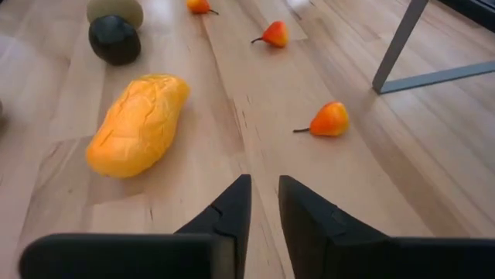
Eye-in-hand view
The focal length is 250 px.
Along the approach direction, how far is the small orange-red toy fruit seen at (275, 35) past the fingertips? 25.4 centimetres.
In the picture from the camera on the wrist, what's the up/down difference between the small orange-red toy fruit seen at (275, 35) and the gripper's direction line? 7.0 centimetres up.
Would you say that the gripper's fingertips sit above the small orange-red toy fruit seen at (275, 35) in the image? No.
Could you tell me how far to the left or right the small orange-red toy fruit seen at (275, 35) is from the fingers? 2.7 centimetres to the right.
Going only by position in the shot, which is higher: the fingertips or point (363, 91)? Point (363, 91).
